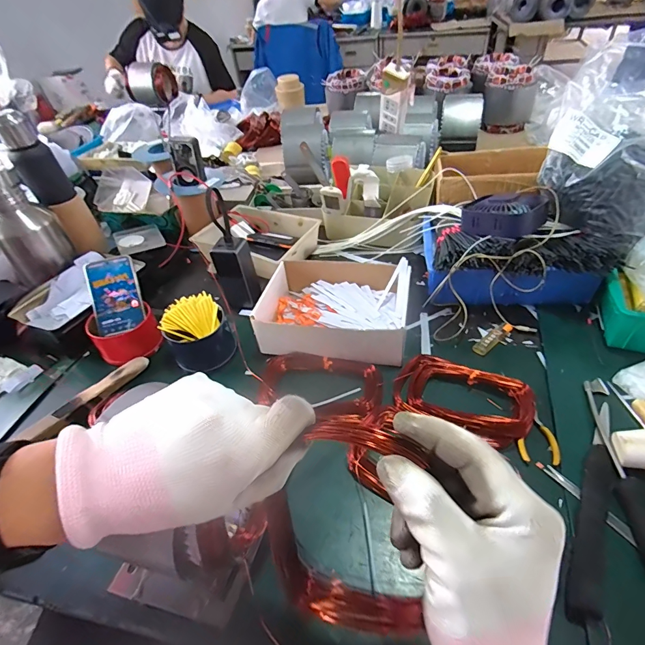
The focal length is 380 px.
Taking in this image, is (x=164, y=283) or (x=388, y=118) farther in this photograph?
(x=388, y=118)

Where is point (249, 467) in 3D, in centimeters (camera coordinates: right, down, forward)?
(-3.8, 7.7, 19.8)

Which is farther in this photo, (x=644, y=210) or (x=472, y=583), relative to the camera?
(x=644, y=210)

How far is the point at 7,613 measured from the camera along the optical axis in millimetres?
1089

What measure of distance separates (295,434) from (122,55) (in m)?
2.246

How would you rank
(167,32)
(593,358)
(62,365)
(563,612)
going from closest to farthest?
(563,612)
(593,358)
(62,365)
(167,32)

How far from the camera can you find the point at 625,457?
0.410 m

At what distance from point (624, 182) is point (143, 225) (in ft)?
3.190

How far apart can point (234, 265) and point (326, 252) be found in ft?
0.793

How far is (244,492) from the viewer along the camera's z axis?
21.2 cm

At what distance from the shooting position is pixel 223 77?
1.969 metres

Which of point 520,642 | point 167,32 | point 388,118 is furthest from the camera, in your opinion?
point 167,32

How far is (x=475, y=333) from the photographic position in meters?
0.626

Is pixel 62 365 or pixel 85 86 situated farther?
pixel 85 86

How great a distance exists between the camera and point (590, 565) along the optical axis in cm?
34.8

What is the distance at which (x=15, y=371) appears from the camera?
668 mm

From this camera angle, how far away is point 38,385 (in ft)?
2.165

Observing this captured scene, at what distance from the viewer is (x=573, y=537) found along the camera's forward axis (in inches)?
15.05

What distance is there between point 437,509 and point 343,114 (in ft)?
3.796

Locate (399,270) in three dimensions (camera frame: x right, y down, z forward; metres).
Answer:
(0.137, -0.091, 0.660)

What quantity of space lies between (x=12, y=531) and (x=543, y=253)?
64.6 cm

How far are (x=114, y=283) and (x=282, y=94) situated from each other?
1274 millimetres

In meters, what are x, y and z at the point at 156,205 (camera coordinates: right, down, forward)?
(-0.402, -0.284, 0.961)
